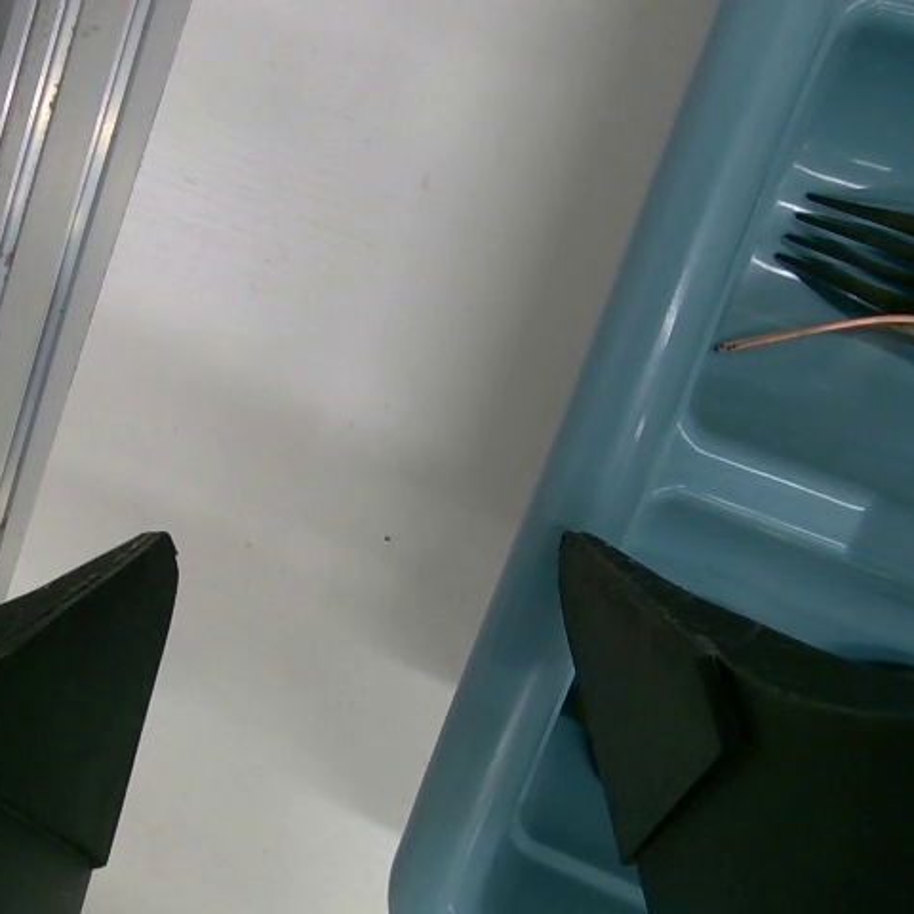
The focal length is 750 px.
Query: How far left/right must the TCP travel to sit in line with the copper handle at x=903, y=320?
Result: Right: 0.151 metres
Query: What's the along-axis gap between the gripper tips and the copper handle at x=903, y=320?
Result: About 0.081 metres
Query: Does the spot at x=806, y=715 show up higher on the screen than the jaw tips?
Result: No
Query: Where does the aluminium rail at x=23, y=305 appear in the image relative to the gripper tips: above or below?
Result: Above
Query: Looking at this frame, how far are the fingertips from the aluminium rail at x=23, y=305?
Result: About 0.216 metres
